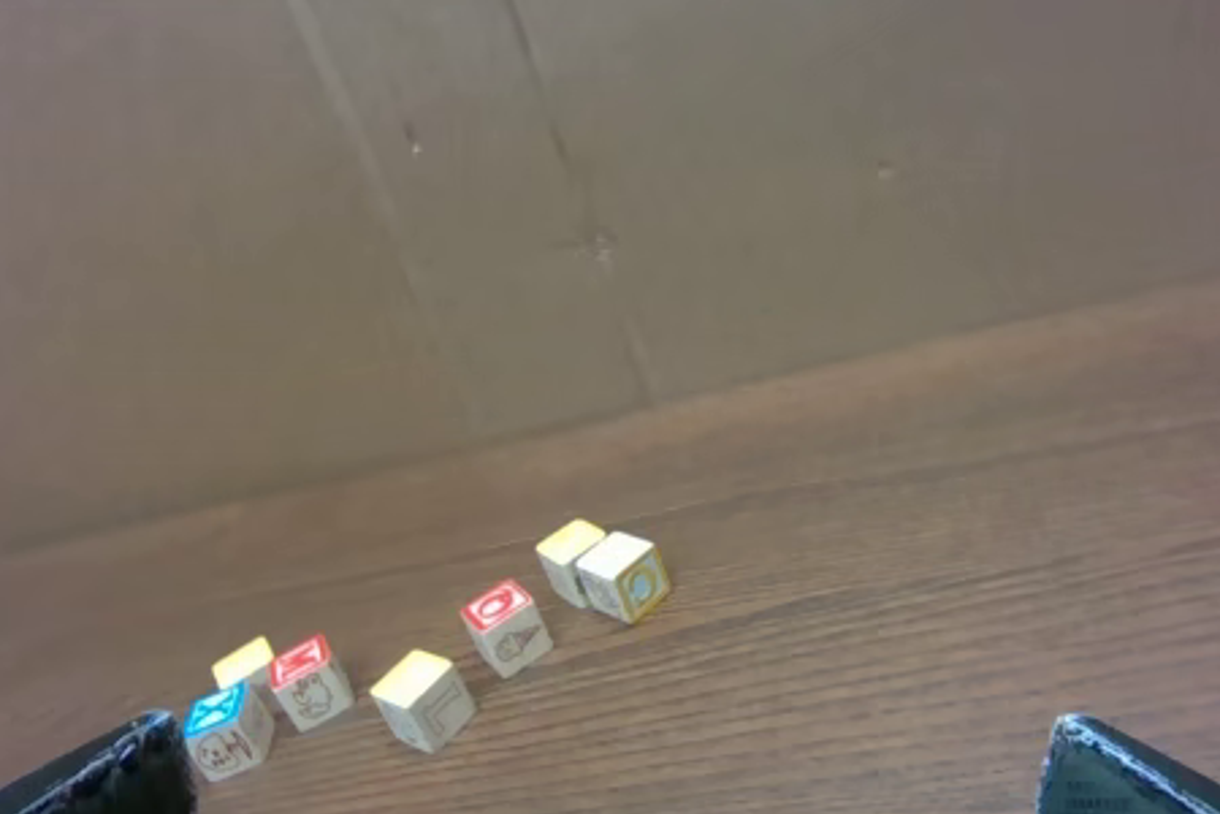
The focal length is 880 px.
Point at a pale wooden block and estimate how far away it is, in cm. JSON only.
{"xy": [421, 693], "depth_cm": 39.0}
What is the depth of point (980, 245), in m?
0.56
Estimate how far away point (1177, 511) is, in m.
0.37
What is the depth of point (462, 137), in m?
0.60
